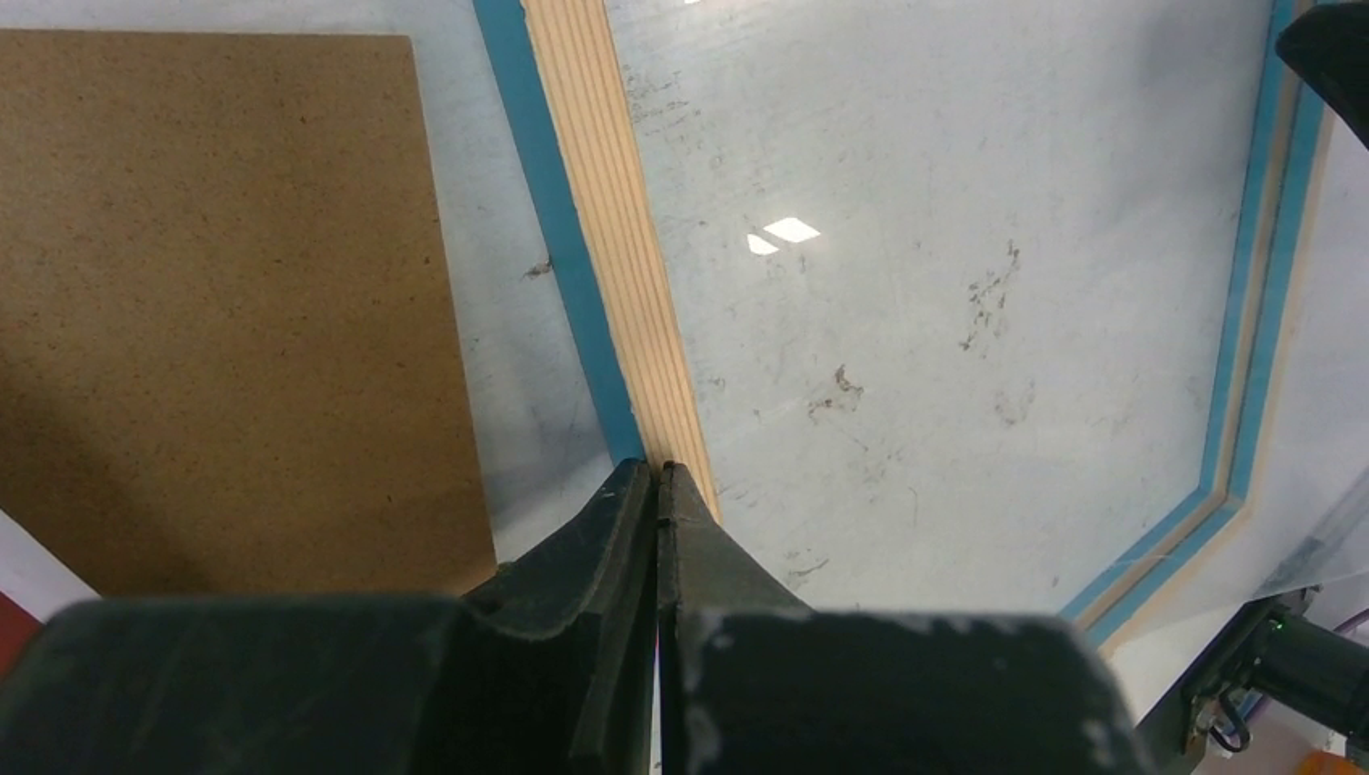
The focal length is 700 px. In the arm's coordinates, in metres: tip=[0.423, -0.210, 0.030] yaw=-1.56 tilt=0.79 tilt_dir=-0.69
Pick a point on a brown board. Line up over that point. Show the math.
Brown board: pixel (239, 439)
Where the gripper would land: (624, 453)
Offset right in the image ≈ -0.074 m
Offset up in the image ≈ 0.018 m
Image right, in the arm's axes = (cos(yaw), sin(yaw)) = (cos(-1.56), sin(-1.56)) = (0.011, -1.000)
Image up, in the arm's axes = (-sin(yaw), cos(yaw)) = (1.000, 0.011)
Move = offset right × image right + offset up × image up = -0.074 × (0.011, -1.000) + 0.018 × (1.000, 0.011) = (0.017, 0.074) m
Goal = tip + move = (0.423, -0.210) + (0.017, 0.074) = (0.440, -0.136) m
Length of the move = √(0.017² + 0.074²) = 0.076 m
Lined up before moving (within 0.02 m)? 0.076 ≥ 0.02, so no
